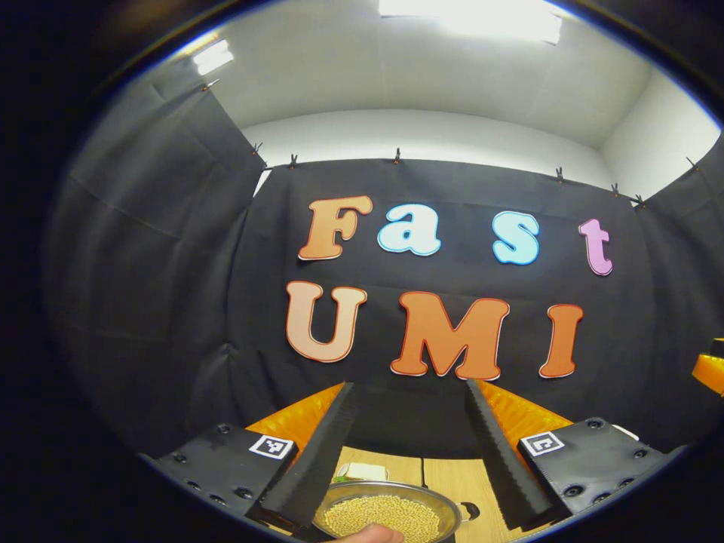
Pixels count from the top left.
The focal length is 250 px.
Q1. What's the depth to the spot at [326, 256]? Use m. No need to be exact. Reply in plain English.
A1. Approximately 0.93 m.

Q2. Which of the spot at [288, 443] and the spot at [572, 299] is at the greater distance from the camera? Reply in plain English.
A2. My answer is the spot at [572, 299].

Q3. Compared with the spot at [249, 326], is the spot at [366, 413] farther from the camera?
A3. No.

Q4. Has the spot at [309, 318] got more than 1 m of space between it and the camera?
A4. No.

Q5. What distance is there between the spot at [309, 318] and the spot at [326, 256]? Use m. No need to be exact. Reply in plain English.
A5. Straight line: 0.28 m.

